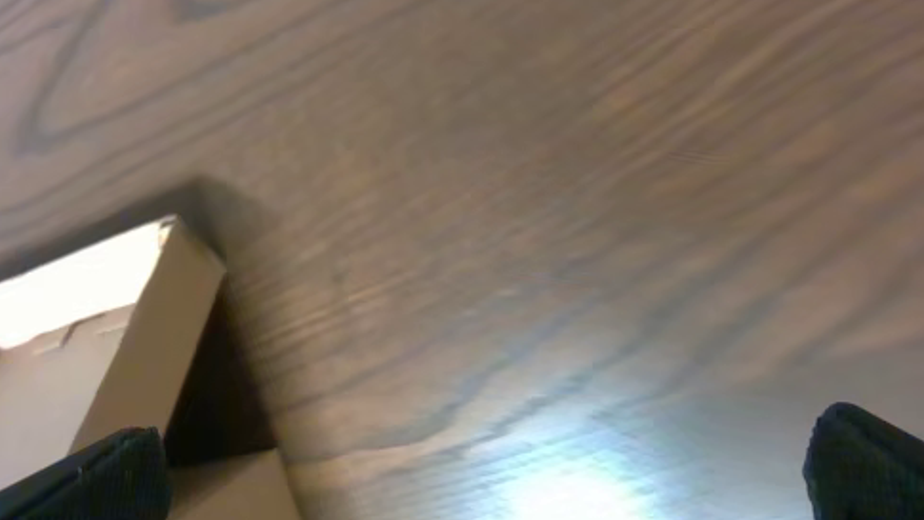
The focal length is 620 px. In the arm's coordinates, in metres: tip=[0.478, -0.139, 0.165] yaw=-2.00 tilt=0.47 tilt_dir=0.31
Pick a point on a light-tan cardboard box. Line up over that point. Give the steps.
Light-tan cardboard box: at (48, 366)
Spot straight below the gripper: (600, 295)
Offset right in the picture ≈ -0.299 m
Offset up in the picture ≈ -0.055 m
Picture right, in the arm's axes = (cos(yaw), sin(yaw)) = (cos(-2.00), sin(-2.00)) = (-0.416, -0.909)
Picture up, in the arm's axes = (-sin(yaw), cos(yaw)) = (0.909, -0.416)
Move = offset right × picture right + offset up × picture up = -0.299 × (-0.416, -0.909) + (-0.055) × (0.909, -0.416) = (0.074, 0.295) m
New position = tip + move = (0.478, -0.139) + (0.074, 0.295) = (0.552, 0.156) m
Length of the move = √(0.074² + 0.295²) = 0.304 m
Lined up before moving (within 0.02 m)? 0.304 ≥ 0.02, so no
